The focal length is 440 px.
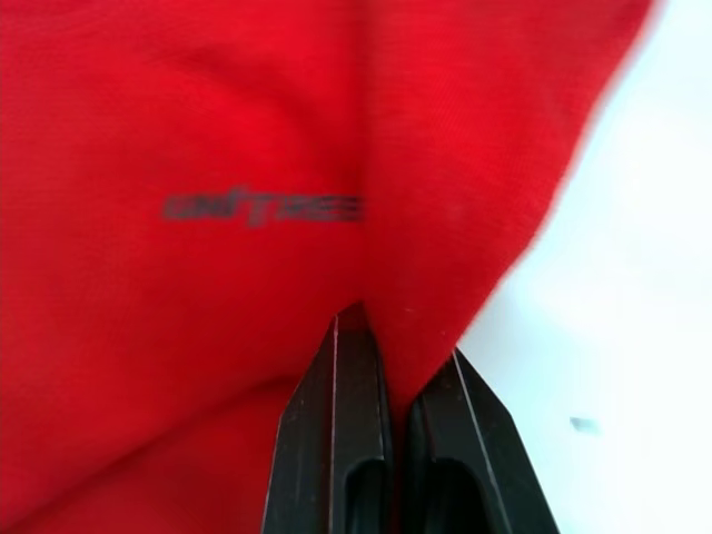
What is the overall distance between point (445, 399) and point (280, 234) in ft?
0.171

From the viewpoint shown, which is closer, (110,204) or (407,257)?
(407,257)

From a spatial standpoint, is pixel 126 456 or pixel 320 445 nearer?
pixel 320 445

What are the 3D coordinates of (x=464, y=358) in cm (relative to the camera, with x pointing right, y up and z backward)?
(1.6, -1.4, -6.7)

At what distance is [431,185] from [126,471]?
87 mm

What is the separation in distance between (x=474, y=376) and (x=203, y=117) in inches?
3.23

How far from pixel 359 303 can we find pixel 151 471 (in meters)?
0.060

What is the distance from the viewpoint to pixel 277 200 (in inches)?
3.88

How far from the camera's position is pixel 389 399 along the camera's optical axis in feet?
0.217

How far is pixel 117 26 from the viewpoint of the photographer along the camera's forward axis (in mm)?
101

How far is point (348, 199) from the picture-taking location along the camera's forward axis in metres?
0.094

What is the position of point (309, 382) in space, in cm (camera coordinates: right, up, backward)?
(-0.7, -1.8, -6.6)

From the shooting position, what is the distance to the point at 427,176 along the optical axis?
2.71 inches

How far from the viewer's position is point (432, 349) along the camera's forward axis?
0.067 meters

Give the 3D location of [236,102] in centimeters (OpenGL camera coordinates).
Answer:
(-2.8, 3.7, -10.1)

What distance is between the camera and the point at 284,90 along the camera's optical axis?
100 millimetres

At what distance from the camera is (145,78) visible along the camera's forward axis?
3.99 inches

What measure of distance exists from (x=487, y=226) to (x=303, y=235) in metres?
0.043

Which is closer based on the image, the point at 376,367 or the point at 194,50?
the point at 376,367

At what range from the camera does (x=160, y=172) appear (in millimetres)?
101
